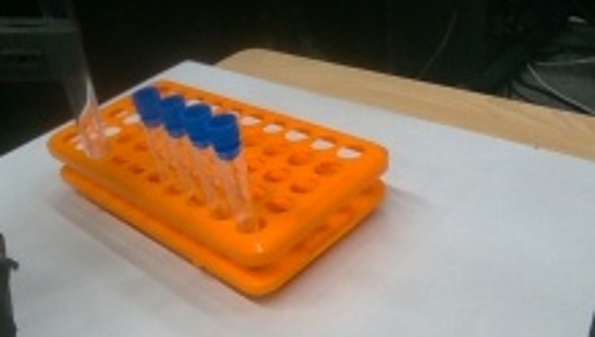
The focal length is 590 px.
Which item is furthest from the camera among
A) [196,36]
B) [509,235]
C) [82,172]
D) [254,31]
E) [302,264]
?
[254,31]

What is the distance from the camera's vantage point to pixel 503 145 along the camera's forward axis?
45.5cm

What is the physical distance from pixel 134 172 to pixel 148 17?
3.610ft

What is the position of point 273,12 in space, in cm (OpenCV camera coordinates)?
(-7.4, -43.8, 171.5)

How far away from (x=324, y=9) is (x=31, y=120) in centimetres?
89.2

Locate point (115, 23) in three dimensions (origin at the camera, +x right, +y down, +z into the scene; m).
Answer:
(-0.413, -0.328, 1.333)

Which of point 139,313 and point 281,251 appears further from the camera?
point 139,313

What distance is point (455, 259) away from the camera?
1.164 feet

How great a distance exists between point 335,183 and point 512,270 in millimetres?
111

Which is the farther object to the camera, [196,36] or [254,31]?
[254,31]

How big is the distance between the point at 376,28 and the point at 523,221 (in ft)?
4.03

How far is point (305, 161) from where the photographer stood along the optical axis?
0.39m

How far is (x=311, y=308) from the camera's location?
0.33 m

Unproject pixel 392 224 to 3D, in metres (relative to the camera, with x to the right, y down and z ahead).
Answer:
(0.061, 0.037, 0.389)

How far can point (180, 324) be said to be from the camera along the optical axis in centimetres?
33.3

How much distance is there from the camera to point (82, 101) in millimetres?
294

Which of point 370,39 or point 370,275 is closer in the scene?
point 370,275

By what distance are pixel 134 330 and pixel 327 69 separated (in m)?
0.40

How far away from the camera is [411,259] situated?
0.36m

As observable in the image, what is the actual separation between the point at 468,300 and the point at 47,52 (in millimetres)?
250

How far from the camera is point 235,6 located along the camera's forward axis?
1.66 meters

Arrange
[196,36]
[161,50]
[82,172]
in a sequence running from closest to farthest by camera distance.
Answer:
1. [82,172]
2. [161,50]
3. [196,36]

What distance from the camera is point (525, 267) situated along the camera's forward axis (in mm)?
343
